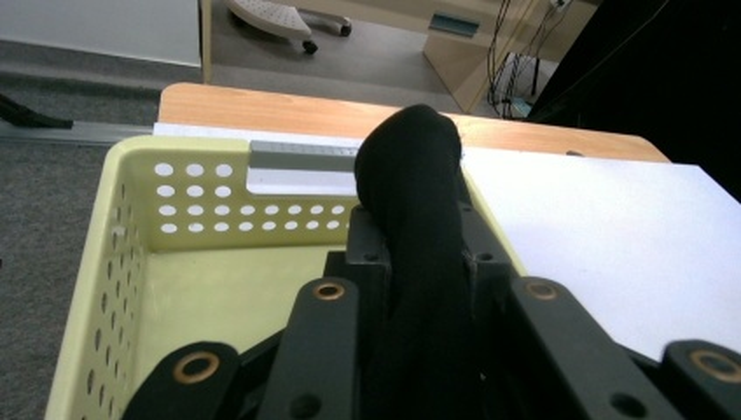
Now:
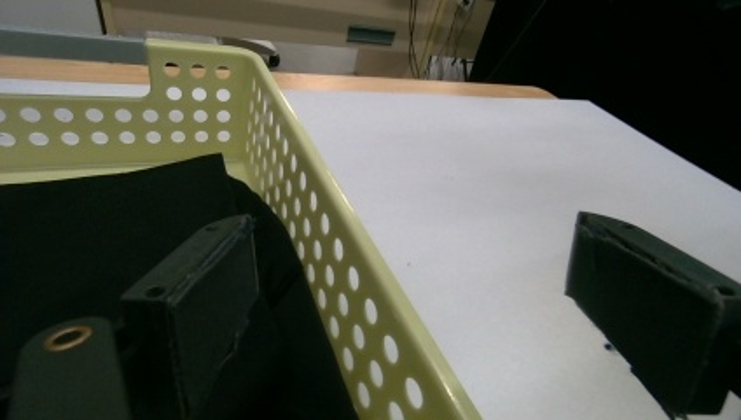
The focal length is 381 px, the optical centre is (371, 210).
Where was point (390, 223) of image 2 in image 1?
hidden
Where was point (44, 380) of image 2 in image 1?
on the gripper
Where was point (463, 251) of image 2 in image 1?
hidden
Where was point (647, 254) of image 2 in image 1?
on the gripper
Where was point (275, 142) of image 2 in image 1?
hidden
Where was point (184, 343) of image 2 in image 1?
on the gripper
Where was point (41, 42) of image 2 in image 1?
[278, 157]
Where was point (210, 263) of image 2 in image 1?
on the gripper
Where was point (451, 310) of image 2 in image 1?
out of view
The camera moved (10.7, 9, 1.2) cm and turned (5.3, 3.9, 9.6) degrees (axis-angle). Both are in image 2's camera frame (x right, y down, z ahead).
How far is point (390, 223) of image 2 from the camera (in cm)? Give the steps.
Same point in image 1: hidden, so can't triangulate
Depth: about 28.0 cm
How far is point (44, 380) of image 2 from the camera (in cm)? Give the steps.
Same point in image 1: it moves with the camera, so can't triangulate
Depth: about 4.9 cm
